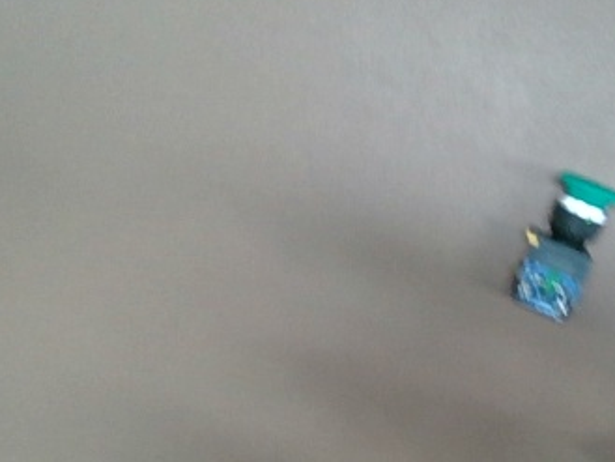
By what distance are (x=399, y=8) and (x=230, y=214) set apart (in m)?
0.160

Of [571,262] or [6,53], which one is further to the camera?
[6,53]

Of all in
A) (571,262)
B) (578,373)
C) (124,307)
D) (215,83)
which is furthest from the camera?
(124,307)

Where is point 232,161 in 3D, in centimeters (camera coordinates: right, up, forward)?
(-4.4, 4.2, 45.7)

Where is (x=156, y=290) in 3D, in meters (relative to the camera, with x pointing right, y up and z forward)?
(-0.095, -0.039, 0.479)

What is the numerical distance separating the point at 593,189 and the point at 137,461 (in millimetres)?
341

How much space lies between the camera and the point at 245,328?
1.526 feet

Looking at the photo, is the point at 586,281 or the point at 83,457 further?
the point at 83,457

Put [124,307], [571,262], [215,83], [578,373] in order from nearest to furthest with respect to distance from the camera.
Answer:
[571,262] → [578,373] → [215,83] → [124,307]

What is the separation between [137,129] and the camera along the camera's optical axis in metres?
0.471

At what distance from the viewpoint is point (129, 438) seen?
494 mm

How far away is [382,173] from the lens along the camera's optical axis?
43.3cm

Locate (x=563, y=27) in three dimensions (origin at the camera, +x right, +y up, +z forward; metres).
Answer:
(0.145, 0.116, 0.398)

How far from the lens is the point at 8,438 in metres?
0.518

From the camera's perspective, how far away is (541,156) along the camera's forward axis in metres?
0.408

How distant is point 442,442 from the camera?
1.440ft

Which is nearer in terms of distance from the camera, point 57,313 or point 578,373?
point 578,373

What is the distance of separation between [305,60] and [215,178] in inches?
3.58

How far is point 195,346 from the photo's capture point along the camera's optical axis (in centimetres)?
47.6

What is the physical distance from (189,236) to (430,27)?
196mm

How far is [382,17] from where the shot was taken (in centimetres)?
42.4

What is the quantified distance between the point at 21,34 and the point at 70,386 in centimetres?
22.8
